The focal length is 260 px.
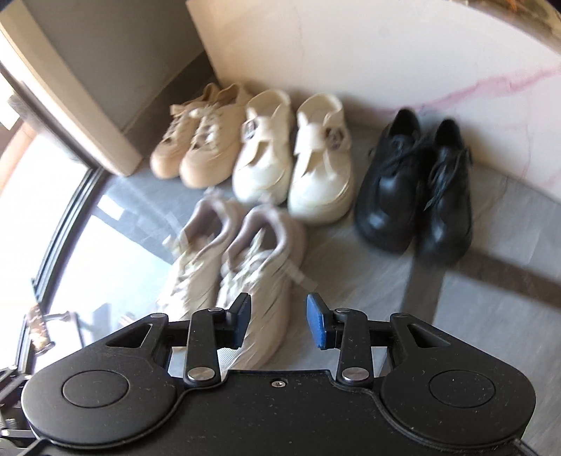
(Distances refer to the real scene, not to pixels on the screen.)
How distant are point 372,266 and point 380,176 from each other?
0.419ft

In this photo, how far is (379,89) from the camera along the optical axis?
375 mm

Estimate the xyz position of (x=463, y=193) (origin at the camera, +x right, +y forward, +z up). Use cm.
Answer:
(26.7, 30.8, 5.7)

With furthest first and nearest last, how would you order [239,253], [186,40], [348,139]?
1. [186,40]
2. [348,139]
3. [239,253]

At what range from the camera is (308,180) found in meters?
0.375

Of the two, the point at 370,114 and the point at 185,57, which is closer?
the point at 370,114

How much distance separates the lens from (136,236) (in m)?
0.461

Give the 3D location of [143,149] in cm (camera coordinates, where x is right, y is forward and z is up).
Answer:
(-34.3, 56.9, 20.8)

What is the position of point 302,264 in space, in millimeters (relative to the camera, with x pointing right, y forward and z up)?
(33, 378, -47)

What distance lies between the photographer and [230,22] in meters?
0.344

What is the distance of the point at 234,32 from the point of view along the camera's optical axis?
0.363m

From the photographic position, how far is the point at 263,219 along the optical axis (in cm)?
33.3

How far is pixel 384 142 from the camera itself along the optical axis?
0.329 metres

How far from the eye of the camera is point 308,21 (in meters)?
0.307

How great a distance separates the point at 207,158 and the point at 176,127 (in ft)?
0.345

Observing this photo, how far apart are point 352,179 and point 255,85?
0.285 meters

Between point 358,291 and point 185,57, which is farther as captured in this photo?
point 185,57

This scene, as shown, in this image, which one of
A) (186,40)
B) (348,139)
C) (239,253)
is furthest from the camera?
(186,40)

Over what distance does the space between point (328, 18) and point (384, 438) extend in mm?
446

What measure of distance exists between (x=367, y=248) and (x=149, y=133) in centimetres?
58.1

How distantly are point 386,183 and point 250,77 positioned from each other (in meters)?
0.347

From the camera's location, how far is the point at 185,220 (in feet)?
1.478
